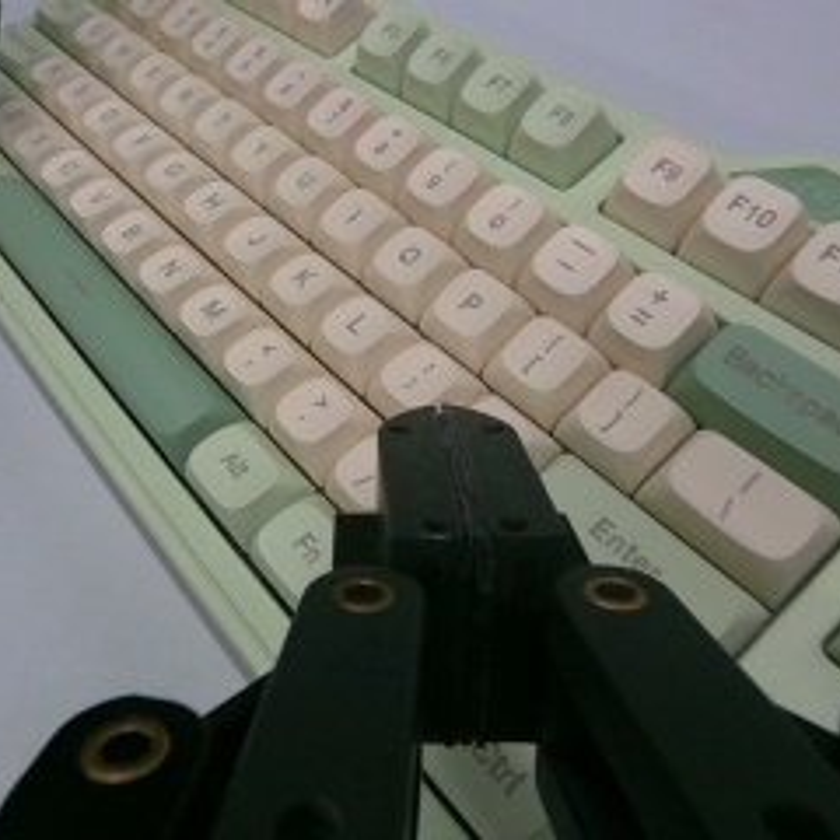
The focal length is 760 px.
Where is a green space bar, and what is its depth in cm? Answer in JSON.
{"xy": [180, 407], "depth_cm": 15.6}
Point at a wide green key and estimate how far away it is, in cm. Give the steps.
Location: (757, 393)
Edges: (767, 460), (825, 372)
Size in the image = sqrt((825 - 767)^2 + (460 - 372)^2) = 105 px
Physical size ≈ 1.8 cm
Distance from the camera = focal length * physical size / size in the image = 760 * 1.8 / 105 = 13.0 cm
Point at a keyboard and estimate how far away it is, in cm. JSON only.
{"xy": [306, 222], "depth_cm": 17.8}
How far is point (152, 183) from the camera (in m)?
0.195
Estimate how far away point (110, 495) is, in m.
0.182
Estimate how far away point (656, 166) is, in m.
0.153
